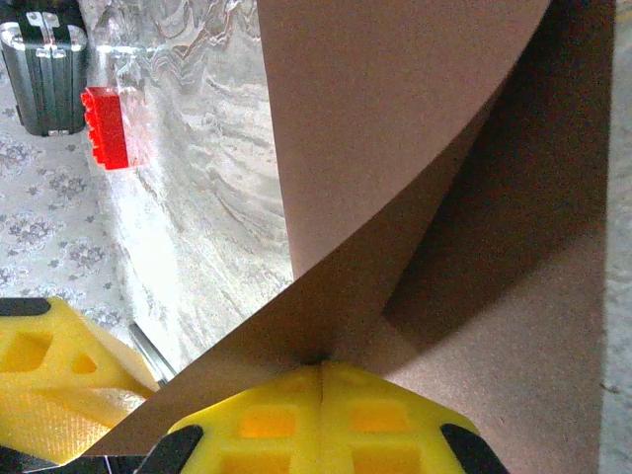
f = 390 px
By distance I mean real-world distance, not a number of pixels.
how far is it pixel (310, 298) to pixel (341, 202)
0.048 m
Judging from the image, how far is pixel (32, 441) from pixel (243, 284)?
0.104 m
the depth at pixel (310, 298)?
0.075 m
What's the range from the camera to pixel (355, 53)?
0.097 m
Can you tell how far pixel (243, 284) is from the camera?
0.196 m
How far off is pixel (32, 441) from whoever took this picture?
0.106 m
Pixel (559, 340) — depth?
0.073 m
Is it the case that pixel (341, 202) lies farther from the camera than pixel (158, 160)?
no
